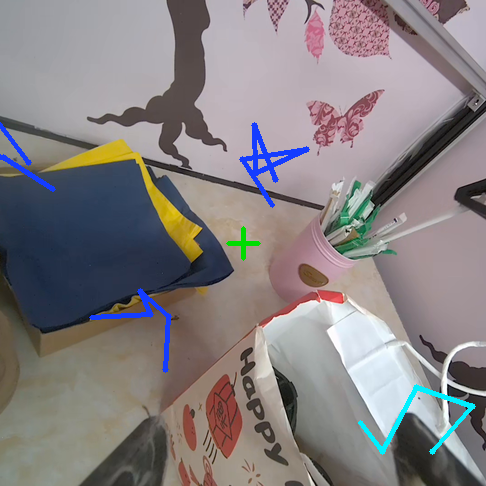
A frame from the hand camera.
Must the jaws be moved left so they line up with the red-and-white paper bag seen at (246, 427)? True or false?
true
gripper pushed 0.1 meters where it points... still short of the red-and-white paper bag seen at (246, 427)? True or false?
false
